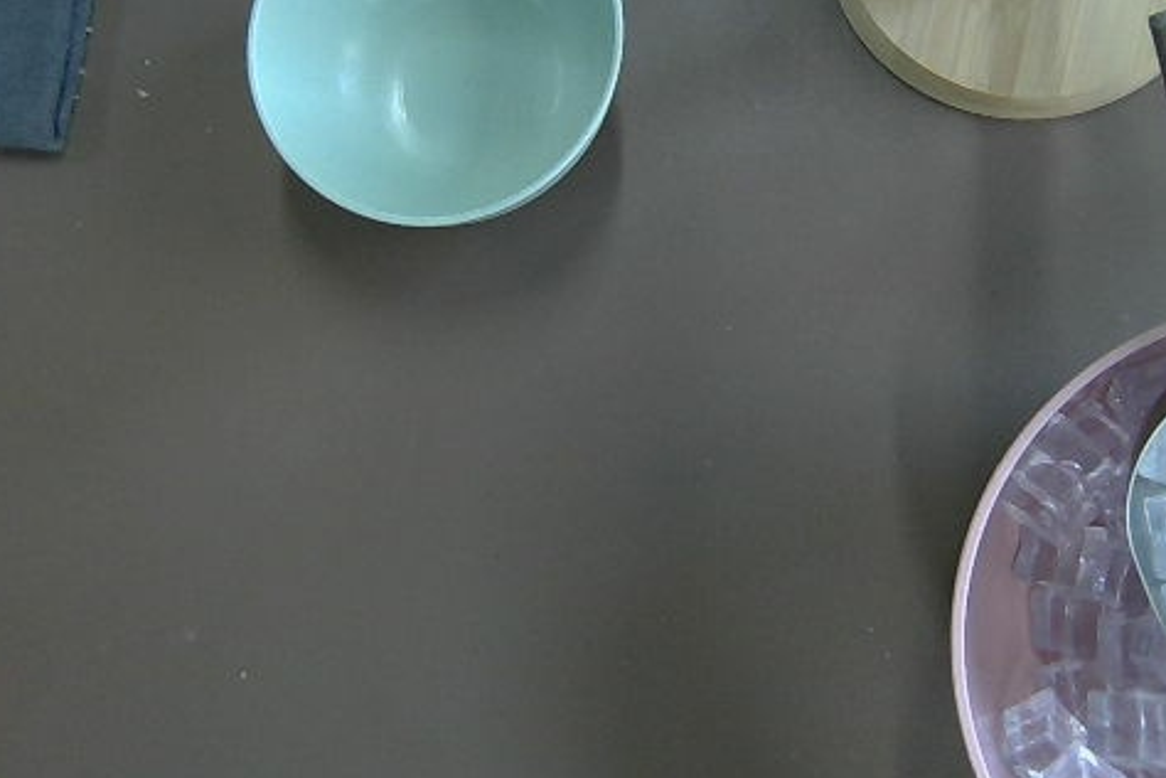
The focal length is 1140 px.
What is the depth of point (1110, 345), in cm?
41.7
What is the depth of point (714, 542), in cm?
42.2
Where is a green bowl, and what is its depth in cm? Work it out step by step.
Location: (436, 13)
Edge pixels: (249, 41), (621, 41)
Size in pixels = 621 - 249 = 372 px
Real size ≈ 13.3 cm
Depth = focal length × real size / size in pixels = 1140 × 13.3 / 372 = 40.8 cm
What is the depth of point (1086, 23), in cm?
42.1
